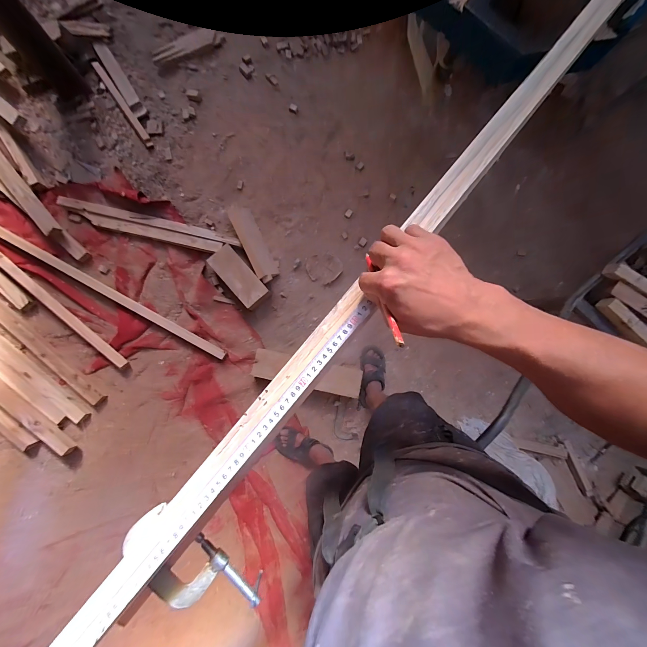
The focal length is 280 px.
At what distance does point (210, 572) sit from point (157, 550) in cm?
11.6

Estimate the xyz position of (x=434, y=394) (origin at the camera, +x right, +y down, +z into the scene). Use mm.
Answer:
(509, 328, 1297)

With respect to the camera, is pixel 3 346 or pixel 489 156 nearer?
pixel 489 156

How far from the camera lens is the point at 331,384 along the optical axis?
117.4cm

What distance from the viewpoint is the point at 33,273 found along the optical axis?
1214 mm

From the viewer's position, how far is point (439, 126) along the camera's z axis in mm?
1428

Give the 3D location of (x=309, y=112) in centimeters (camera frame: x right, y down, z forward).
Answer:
(-6.9, -102.0, 136.0)

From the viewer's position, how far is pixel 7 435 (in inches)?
47.66

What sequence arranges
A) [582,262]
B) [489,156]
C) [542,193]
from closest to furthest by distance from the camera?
[489,156] → [582,262] → [542,193]

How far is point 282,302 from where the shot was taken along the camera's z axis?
128.6 cm

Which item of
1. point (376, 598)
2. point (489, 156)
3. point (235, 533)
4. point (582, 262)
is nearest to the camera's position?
point (376, 598)

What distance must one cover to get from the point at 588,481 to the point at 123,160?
8.394 ft

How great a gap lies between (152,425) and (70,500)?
48.7cm

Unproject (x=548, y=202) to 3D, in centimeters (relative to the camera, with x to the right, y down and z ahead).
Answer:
(115.6, -62.5, 145.0)

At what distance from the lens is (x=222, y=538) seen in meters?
1.180

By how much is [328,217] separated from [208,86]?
85.1cm

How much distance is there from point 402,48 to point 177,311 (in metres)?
1.657

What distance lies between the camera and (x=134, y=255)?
126.0 centimetres

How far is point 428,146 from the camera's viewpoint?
146.3 cm

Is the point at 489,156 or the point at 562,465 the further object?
the point at 562,465

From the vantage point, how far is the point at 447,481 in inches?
13.39

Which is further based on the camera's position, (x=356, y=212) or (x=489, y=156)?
(x=356, y=212)

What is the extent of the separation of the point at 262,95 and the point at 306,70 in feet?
0.902
